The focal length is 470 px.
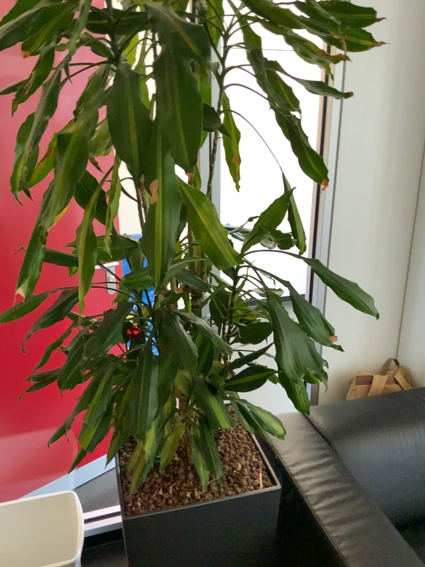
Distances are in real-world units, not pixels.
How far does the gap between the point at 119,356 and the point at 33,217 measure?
3.27 feet

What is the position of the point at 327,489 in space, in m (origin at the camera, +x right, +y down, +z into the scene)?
(0.32, 0.58, 1.28)

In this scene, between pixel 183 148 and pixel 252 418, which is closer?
pixel 183 148

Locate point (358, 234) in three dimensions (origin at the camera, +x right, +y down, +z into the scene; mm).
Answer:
(568, -164, 1816)

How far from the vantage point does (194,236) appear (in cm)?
88

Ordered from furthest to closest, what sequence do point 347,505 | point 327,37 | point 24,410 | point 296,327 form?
point 24,410
point 347,505
point 296,327
point 327,37

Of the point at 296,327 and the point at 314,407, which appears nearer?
the point at 296,327

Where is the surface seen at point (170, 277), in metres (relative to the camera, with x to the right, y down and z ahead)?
(-0.08, 0.00, 0.93)

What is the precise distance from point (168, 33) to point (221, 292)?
0.64 m

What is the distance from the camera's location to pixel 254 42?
1.05 meters

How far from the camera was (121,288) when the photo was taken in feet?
3.03

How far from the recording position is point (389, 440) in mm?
1524

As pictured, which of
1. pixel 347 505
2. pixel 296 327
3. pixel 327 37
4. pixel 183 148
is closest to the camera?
pixel 183 148

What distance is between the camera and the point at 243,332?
4.01 feet

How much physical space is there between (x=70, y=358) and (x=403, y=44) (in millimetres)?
1525

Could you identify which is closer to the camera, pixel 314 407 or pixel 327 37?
pixel 327 37

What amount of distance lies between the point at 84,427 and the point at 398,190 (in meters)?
1.43

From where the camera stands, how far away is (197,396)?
1052 mm

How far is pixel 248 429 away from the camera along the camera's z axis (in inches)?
41.7

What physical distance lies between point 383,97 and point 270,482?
134 cm

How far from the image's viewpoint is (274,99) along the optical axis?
2.96 ft

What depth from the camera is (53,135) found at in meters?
0.77

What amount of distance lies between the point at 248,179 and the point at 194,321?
315cm
